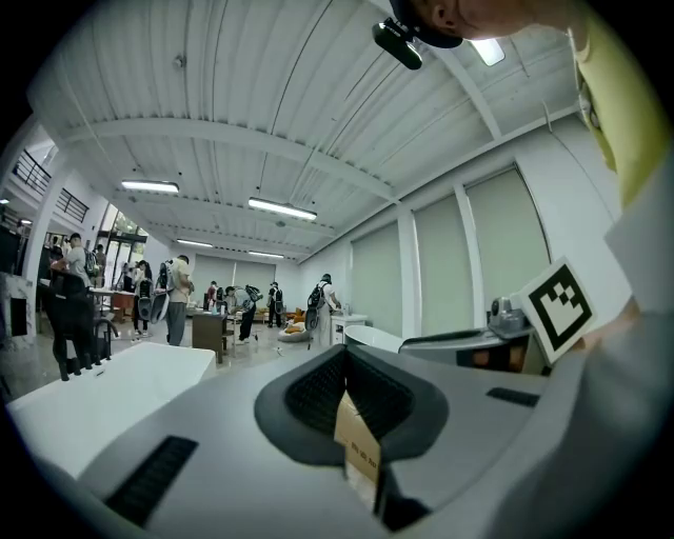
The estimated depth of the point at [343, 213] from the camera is 333.4cm.
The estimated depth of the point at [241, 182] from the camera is 223.5cm.
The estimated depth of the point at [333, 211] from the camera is 324.6cm.
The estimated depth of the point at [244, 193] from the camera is 251.2cm.
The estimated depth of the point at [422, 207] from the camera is 237.5cm.
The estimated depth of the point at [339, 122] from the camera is 138.7cm.
